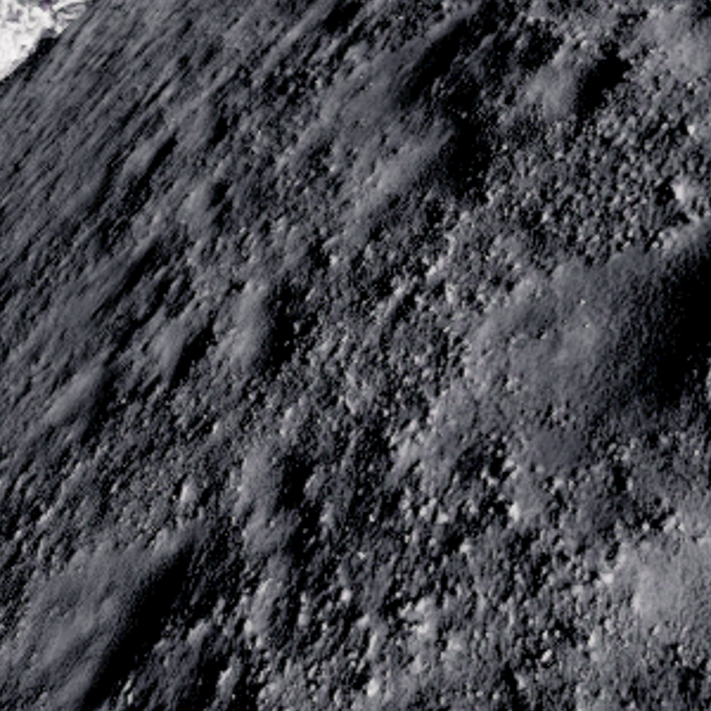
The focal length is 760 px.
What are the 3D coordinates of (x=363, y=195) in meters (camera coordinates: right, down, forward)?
(0.04, -1.50, 6.98)

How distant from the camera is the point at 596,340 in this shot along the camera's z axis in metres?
4.96

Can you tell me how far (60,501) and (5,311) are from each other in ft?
13.5

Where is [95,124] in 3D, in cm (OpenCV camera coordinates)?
(-438, -391, 1189)

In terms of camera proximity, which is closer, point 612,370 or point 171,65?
point 612,370

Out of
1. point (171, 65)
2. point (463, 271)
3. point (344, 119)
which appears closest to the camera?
point (463, 271)

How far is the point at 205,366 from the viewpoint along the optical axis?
6776 millimetres

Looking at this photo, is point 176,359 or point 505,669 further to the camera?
point 176,359

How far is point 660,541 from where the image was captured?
4.16 metres

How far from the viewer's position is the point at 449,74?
7.36 m

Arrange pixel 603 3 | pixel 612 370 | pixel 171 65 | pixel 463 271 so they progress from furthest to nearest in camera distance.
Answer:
pixel 171 65 → pixel 603 3 → pixel 463 271 → pixel 612 370

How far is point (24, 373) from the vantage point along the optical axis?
845 centimetres

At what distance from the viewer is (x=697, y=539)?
409 cm

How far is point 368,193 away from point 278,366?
1881 mm

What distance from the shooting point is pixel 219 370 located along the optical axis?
6.64 m

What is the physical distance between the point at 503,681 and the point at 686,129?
12.4ft

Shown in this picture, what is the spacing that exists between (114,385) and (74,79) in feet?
31.0

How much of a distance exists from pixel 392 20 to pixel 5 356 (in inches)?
244

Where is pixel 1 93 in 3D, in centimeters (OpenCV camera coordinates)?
(-863, -638, 1672)

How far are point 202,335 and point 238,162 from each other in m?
2.59

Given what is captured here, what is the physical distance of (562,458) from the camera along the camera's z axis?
464 centimetres

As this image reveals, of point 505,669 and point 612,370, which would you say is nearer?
point 505,669

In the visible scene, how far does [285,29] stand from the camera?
995 centimetres
